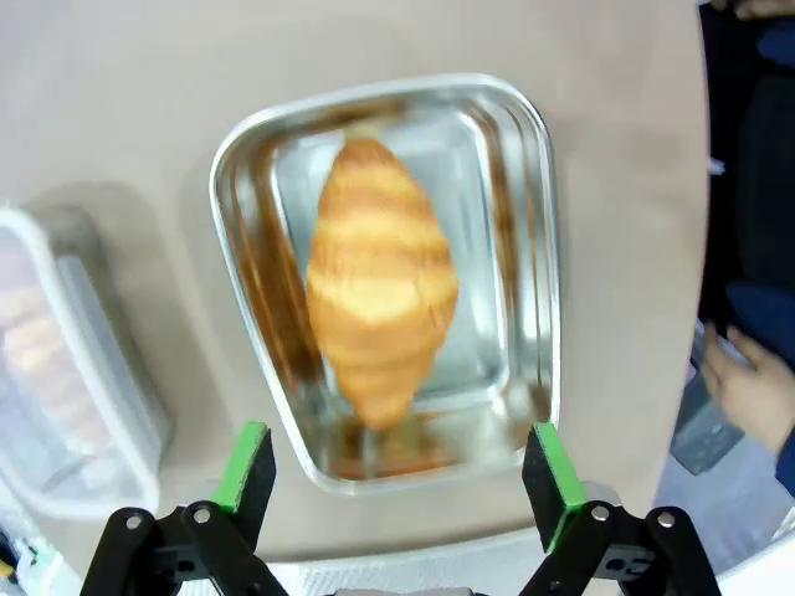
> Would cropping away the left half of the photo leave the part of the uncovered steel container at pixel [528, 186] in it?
yes
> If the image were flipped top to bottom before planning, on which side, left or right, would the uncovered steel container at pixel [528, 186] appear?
right
